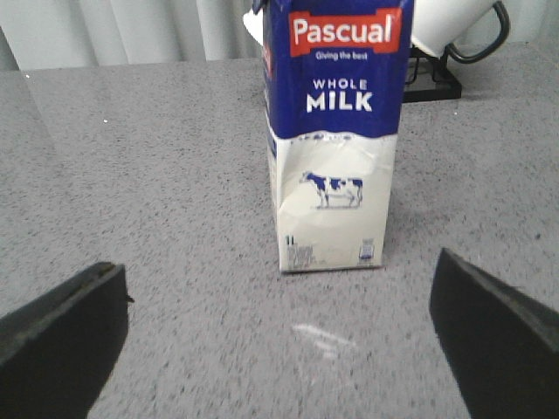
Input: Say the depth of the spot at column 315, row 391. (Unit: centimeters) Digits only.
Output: 24.1
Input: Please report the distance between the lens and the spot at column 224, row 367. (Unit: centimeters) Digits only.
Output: 25.6
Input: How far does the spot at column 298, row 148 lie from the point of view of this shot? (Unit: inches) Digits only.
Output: 9.5
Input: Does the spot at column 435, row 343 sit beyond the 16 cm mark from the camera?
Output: yes
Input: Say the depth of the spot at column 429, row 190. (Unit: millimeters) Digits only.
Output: 371
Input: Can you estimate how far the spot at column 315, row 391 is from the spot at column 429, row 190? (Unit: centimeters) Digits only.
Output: 20.3
